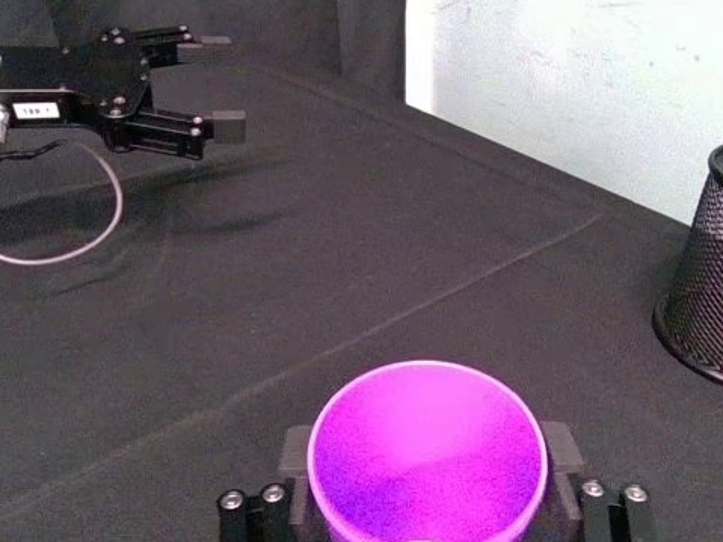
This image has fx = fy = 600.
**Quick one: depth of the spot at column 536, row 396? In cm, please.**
approximately 28 centimeters

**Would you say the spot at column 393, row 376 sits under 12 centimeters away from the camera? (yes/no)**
no

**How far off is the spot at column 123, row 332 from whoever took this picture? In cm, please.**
approximately 33 centimeters

